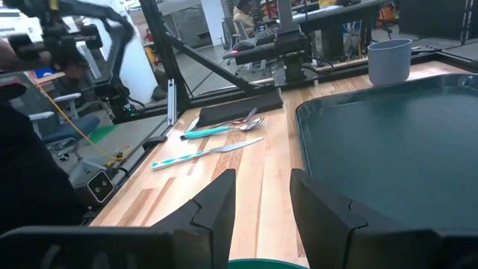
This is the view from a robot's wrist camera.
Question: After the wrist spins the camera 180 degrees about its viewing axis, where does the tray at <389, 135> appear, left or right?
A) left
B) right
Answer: A

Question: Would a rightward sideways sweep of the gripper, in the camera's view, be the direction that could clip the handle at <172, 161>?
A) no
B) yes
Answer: A

